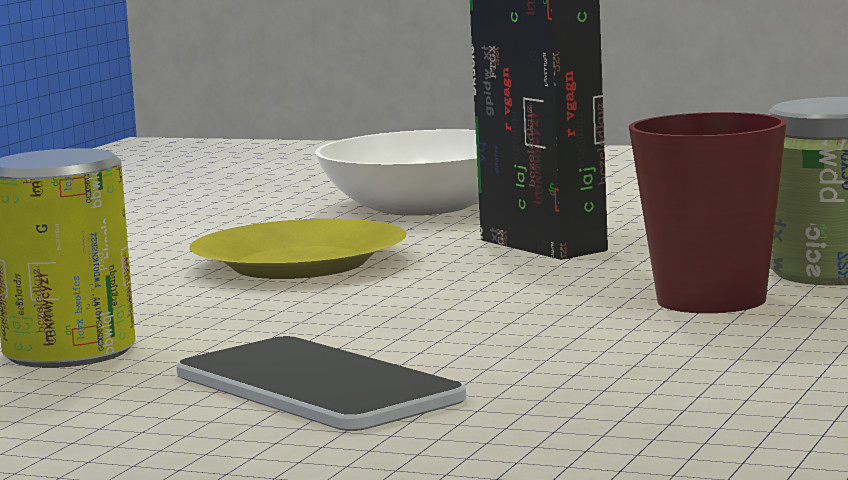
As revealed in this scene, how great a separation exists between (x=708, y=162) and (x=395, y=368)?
0.221 m

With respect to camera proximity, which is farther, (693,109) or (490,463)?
(693,109)

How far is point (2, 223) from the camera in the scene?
3.770 ft

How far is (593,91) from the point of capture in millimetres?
1359

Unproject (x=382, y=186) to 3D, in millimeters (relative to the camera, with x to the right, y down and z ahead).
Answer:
(-29, -38, 1503)

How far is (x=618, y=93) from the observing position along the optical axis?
451.1 cm

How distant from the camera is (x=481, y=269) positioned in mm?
1349

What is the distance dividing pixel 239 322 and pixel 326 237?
0.665 ft

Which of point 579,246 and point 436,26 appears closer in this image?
point 579,246

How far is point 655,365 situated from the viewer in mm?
1101

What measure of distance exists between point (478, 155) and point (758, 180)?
0.925 ft

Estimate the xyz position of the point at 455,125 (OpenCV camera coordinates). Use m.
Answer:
(0.070, -0.255, 4.749)

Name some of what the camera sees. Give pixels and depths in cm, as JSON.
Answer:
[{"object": "phone", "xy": [321, 382], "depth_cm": 107.0}, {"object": "plate", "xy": [298, 245], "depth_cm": 143.0}]

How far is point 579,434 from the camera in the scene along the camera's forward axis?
98.9 centimetres

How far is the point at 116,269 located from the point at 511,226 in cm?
33.1

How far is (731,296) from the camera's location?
120.2cm

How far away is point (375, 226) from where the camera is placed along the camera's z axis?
1.427 meters

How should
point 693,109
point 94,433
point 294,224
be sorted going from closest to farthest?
point 94,433
point 294,224
point 693,109
